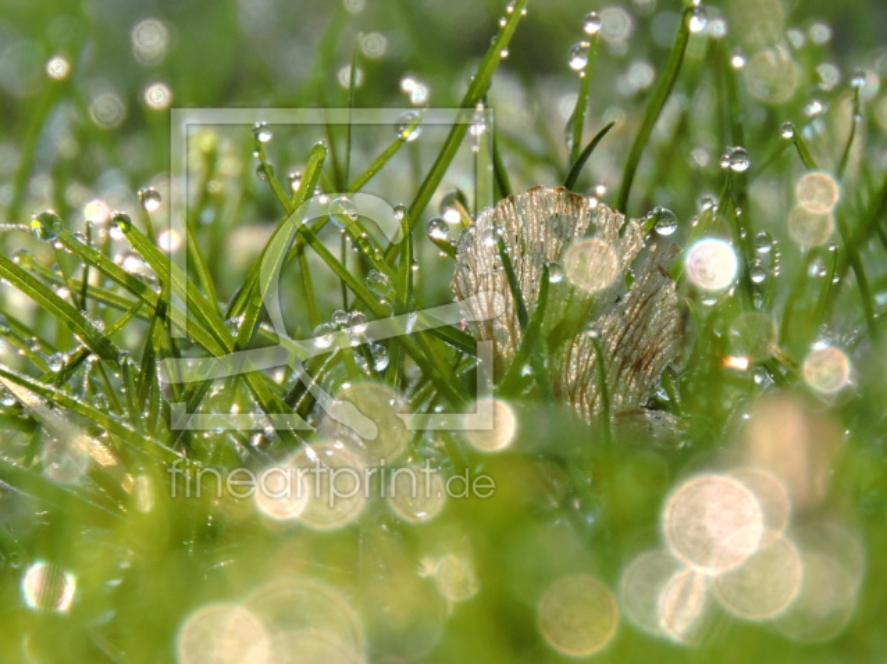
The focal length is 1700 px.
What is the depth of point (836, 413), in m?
0.139
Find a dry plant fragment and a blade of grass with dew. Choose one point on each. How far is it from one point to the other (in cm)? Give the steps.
Dry plant fragment: pixel (576, 295), depth ≈ 14.7 cm
Blade of grass with dew: pixel (465, 106), depth ≈ 16.2 cm
Gap in the image plane ≈ 2.0 cm
Depth gap = 16.2 - 14.7 = 1.5 cm
Distance = √(gap in the image plane² + depth gap²) = √(2.0² + 1.5²) = 2.5 cm
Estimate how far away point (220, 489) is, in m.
0.142
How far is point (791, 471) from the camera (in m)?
0.132
